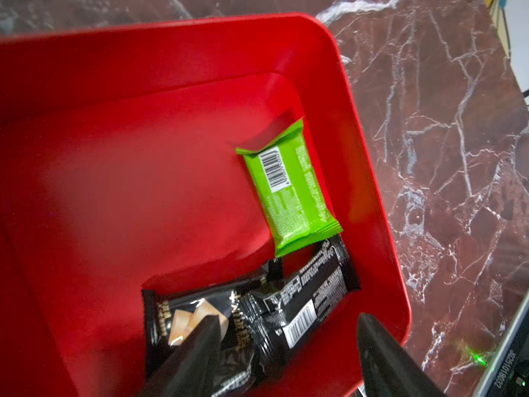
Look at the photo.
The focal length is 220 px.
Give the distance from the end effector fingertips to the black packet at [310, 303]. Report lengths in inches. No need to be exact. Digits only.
2
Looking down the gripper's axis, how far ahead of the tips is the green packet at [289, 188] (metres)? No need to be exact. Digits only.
0.08
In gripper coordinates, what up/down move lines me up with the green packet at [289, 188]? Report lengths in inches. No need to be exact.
1 up
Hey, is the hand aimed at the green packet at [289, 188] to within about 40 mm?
yes
